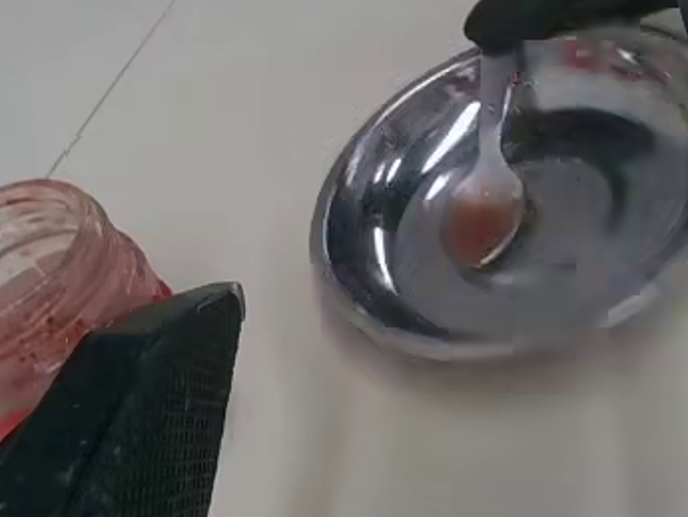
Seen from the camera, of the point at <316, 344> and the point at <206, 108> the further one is the point at <206, 108>.
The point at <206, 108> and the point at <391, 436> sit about 212 mm from each other.
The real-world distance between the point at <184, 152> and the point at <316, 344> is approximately 139 mm.
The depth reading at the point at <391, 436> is 230 mm.
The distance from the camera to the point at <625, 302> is 208 mm.
